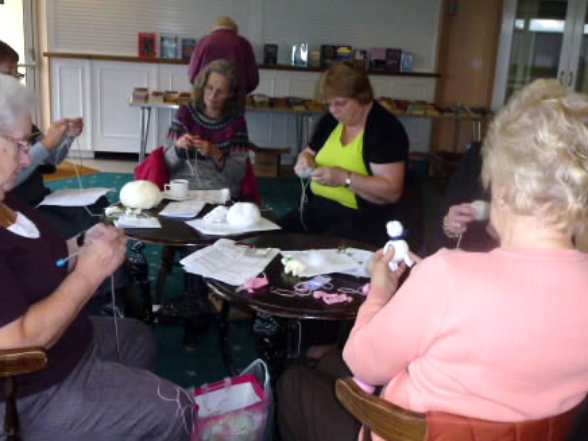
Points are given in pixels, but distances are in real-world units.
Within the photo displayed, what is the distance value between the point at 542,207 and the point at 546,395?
13.3 inches

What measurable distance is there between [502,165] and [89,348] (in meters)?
1.12

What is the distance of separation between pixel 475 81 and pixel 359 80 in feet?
19.6

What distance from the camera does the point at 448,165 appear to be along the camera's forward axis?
6.56m

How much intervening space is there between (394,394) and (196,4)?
6695mm

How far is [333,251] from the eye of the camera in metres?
2.16

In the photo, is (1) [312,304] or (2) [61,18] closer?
(1) [312,304]

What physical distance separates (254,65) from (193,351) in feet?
12.1

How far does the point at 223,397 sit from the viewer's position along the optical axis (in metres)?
1.74

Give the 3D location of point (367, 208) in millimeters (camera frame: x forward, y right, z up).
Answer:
(2740, 325, 53)

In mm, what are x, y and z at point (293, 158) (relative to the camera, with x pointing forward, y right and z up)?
(7660, -5, 761)

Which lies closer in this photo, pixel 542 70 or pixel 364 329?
pixel 364 329

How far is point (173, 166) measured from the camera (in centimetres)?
312

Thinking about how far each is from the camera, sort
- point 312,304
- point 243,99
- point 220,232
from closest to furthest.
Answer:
point 312,304 < point 220,232 < point 243,99

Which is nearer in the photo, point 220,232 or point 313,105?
point 220,232

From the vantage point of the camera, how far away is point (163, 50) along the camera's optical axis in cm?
716

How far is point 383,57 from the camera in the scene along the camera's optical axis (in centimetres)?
767

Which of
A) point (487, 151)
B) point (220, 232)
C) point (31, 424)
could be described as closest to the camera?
point (487, 151)

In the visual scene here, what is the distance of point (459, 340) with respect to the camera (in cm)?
106

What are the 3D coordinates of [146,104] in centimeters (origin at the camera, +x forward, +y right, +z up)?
(638, -149, 117)

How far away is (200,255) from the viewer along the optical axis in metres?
2.04

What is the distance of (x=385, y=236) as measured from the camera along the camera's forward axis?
2.69m

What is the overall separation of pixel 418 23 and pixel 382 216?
5709 mm
